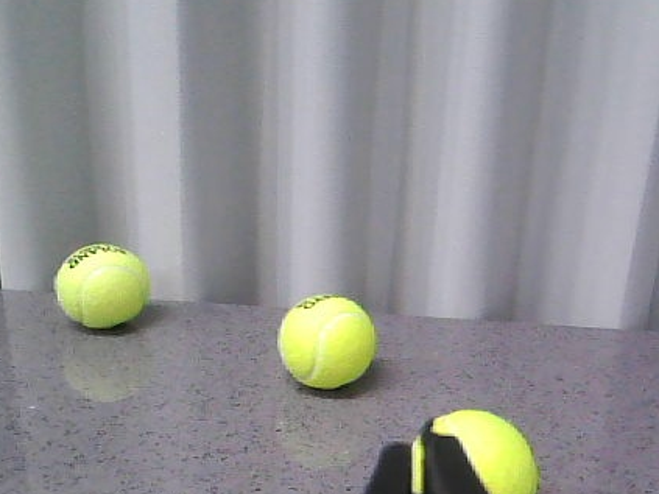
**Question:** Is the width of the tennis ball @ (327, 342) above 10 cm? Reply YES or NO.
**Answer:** NO.

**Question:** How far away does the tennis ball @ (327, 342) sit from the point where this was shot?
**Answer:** 20.3 in.

